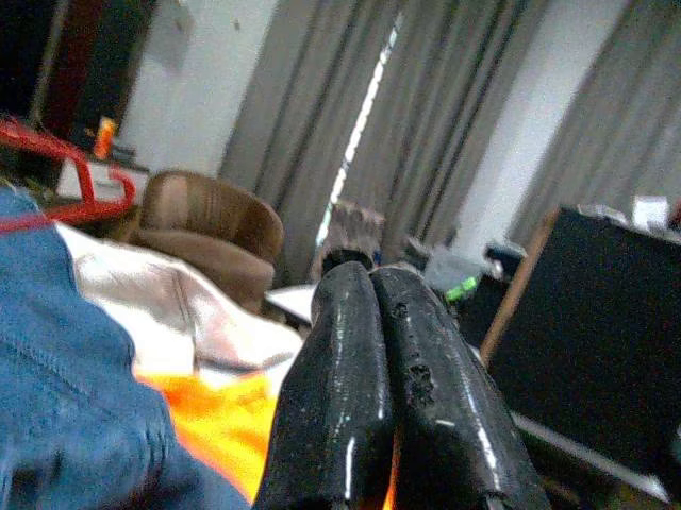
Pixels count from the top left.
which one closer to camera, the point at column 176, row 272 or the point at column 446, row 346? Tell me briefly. The nearer one is the point at column 446, row 346.
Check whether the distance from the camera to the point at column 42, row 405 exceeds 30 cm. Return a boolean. false
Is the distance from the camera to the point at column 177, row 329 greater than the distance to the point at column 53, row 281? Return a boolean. true
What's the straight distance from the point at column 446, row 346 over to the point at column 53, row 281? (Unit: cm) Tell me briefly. Somewhere around 33.5 cm.
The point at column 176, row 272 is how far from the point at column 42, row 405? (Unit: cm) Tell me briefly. Just about 22.8 cm.
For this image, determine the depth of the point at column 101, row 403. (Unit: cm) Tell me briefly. Roughly 23.0 cm.
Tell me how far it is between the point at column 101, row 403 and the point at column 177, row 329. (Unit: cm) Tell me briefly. It's about 20.9 cm.
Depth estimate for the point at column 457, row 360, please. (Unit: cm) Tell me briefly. Maybe 6.3 cm.
